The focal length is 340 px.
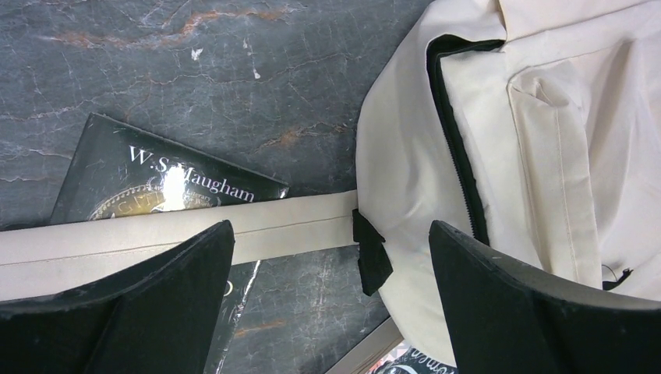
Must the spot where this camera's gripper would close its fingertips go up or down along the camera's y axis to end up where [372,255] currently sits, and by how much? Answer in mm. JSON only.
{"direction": "down", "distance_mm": 35}

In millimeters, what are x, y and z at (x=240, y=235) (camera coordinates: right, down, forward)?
(-75, 37, 264)

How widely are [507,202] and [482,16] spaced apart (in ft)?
0.546

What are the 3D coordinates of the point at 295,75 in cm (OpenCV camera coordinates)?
(-3.4, -9.5, 28.5)

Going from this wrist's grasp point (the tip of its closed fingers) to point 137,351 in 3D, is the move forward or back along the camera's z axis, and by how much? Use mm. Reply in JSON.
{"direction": "back", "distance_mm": 73}

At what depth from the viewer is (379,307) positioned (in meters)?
0.334

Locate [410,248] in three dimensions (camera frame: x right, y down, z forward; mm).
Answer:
(58, 47, 260)

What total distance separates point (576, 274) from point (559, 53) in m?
0.212

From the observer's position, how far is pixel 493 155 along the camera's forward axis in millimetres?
298

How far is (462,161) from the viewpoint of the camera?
0.792ft

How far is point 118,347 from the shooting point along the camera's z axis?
0.069 meters

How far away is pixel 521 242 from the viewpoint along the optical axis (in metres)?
0.305

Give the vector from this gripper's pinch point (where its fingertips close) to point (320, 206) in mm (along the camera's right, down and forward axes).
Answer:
(-11, -3, 133)

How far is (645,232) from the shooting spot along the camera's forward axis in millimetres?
346

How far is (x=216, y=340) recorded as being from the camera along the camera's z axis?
287 millimetres

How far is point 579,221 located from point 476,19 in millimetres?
201

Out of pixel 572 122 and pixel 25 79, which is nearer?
pixel 25 79

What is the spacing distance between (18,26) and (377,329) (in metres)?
0.374

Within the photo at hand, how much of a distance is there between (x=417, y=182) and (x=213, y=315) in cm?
17.4

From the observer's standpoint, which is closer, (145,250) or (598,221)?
(145,250)

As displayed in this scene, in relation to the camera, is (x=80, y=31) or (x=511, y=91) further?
(x=511, y=91)

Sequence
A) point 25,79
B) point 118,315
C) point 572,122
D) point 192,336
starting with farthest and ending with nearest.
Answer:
1. point 572,122
2. point 25,79
3. point 192,336
4. point 118,315

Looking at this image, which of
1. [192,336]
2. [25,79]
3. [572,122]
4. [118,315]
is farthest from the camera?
[572,122]

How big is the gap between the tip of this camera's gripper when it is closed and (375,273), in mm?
133

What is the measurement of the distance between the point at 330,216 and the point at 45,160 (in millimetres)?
214

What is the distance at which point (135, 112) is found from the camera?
25.3cm

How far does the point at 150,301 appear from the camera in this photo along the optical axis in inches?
3.21
